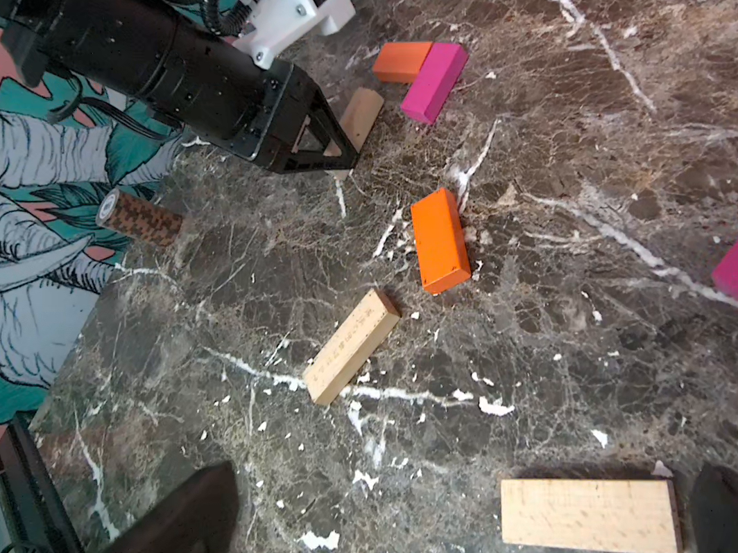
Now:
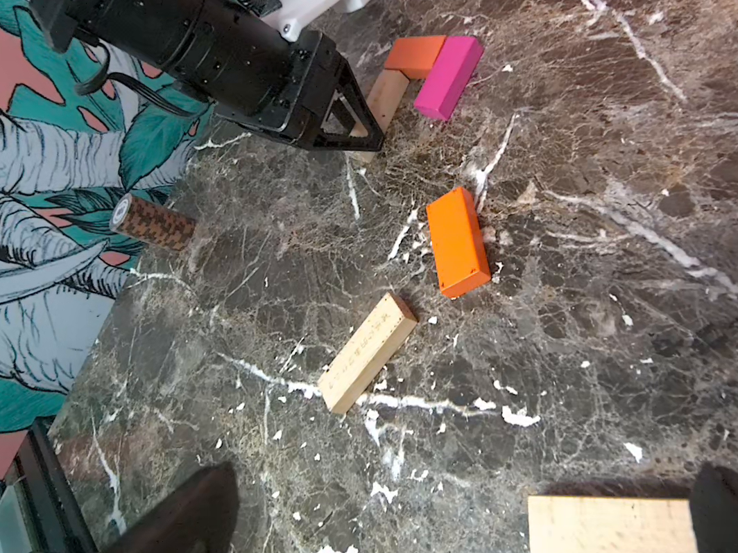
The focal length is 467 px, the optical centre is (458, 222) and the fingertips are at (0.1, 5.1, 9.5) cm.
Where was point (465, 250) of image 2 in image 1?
[447, 248]
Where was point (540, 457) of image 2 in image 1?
[514, 444]
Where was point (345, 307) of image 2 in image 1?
[330, 302]
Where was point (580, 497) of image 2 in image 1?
[548, 480]
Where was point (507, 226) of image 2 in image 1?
[487, 226]
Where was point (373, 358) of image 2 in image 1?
[357, 352]
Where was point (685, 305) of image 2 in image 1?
[650, 302]
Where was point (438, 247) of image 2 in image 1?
[422, 246]
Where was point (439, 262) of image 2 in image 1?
[422, 260]
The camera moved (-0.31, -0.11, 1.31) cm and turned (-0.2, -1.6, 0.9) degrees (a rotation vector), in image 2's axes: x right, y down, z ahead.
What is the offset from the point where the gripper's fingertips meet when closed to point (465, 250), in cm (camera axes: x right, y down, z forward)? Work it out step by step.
Same point in image 1: (447, 248)
Lens distortion: small
Corrected for the turn = (447, 248) rotated by (0.2, 1.6, -0.9) degrees = (460, 246)
Disparity in x = 460 − 465 = -5 px, too small to triangulate
Estimated depth ≈ 28.0 cm
Right of the camera = (x − centre x) × depth / focal length = (465 − 458) × 28.0 / 467 = 0.4 cm
Down from the camera = (y − centre y) × depth / focal length = (250 − 222) × 28.0 / 467 = 1.7 cm
From the fingertips = (right, down, depth) − fingertips = (0.4, 1.7, 28.0) − (0.1, 5.1, 9.5) = (0.3, -3.4, 18.5) cm
Would the fingertips close on that exact spot? no
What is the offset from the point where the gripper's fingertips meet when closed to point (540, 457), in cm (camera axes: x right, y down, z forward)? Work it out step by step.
Same point in image 1: (514, 444)
Lens distortion: small
Corrected for the turn = (514, 444) rotated by (0.2, 1.6, -0.9) degrees = (531, 442)
Disparity in y = 442 − 457 = -15 px
Pixels from centre = 442 − 222 = 220 px
Depth = (focal length × move down − pixels from centre × move ahead) / disparity = (467 × (-0.11) − 220 × 1.31) / (-15) = (-51.37 − 288.2) / (-15) = -339.57 / (-15) = 22.6 cm
Right of the camera ≈ 4.0 cm
Down from the camera ≈ 10.6 cm
From the fingertips = (right, down, depth) − fingertips = (4.0, 10.6, 22.6) − (0.1, 5.1, 9.5) = (3.9, 5.5, 13.1) cm
Would the fingertips close on that exact spot? no
